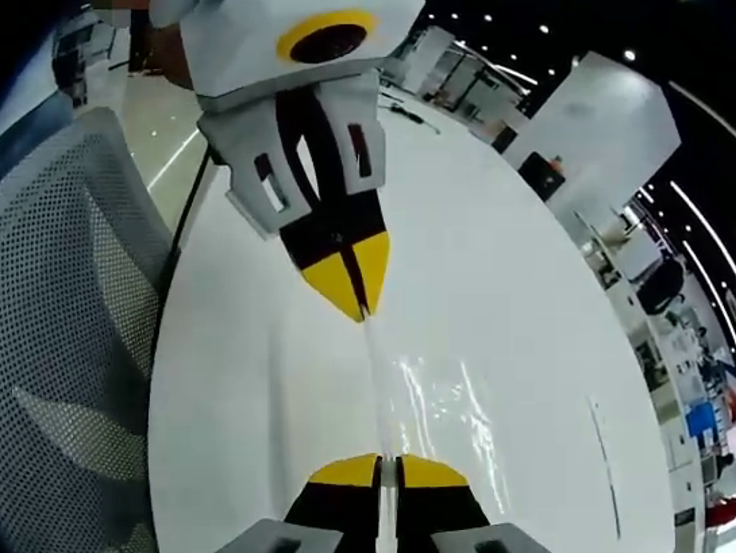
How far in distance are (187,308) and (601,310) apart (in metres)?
0.99

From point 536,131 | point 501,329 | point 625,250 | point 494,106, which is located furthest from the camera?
point 494,106

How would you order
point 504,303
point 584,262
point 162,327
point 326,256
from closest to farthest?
point 326,256 < point 162,327 < point 504,303 < point 584,262

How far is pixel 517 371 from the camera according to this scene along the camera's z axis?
311 mm

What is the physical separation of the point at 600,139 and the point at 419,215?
7.867ft

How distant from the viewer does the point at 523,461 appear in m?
0.22

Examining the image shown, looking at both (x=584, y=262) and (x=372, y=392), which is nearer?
(x=372, y=392)

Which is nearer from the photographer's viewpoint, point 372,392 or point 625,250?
point 372,392

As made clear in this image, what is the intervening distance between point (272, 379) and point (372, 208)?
0.14m

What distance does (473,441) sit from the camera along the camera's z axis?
0.22 m

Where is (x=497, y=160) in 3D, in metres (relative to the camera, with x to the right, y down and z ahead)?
(0.616, -0.591, 1.214)

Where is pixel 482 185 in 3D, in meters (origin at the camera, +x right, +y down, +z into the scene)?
(0.322, -0.269, 0.744)

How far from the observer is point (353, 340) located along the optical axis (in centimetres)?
24.5

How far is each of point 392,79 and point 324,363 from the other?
18.200 ft

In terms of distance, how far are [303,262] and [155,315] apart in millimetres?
170

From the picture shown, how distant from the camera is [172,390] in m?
0.15

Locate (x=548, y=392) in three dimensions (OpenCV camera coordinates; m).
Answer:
(0.250, 0.154, 0.311)

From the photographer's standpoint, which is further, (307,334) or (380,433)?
(307,334)

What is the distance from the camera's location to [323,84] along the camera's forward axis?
3.75 inches

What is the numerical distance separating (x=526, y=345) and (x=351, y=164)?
360mm

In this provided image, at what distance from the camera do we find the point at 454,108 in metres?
4.84

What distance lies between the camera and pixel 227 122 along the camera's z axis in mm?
86

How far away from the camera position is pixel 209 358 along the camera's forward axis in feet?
0.60
